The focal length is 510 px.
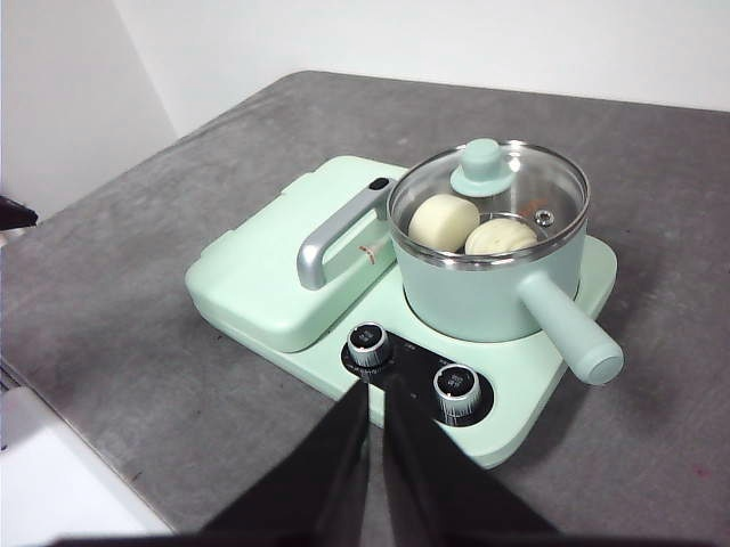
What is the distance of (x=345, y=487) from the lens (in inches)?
3.29

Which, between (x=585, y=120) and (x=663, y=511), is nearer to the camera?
(x=663, y=511)

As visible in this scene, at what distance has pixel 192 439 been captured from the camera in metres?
0.47

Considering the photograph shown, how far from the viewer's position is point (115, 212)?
820 mm

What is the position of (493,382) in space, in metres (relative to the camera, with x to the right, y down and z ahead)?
(0.089, 0.083, 0.385)

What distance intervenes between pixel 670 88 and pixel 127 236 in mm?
801

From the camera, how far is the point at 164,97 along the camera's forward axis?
5.334 ft

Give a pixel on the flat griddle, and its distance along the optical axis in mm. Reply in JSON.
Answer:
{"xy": [286, 268], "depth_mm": 481}

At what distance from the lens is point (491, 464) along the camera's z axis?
353 mm

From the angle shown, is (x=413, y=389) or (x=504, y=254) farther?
(x=413, y=389)

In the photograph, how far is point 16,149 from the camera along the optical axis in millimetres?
1405

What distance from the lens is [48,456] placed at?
488 mm

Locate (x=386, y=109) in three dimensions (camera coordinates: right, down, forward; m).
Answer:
(0.021, -0.286, 0.908)

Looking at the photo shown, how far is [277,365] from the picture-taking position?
474mm

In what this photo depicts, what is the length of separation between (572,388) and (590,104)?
1.693 feet

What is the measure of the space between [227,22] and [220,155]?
1.645 feet

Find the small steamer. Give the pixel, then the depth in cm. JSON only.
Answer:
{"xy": [491, 291], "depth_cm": 37.3}

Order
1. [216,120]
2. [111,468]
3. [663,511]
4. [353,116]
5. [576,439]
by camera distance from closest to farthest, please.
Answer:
[663,511], [576,439], [111,468], [353,116], [216,120]

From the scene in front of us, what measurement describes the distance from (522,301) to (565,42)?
565mm
